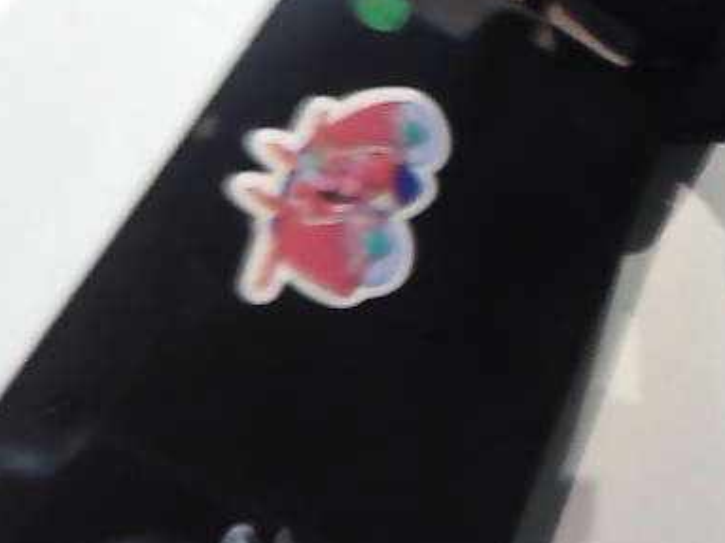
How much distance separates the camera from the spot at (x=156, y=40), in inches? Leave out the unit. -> 7
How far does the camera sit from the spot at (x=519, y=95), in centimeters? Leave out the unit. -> 16
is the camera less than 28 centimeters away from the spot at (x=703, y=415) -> Yep
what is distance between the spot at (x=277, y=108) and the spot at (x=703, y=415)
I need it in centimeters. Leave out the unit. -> 12
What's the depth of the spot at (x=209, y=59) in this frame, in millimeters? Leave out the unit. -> 174
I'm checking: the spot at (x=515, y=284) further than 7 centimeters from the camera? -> Yep
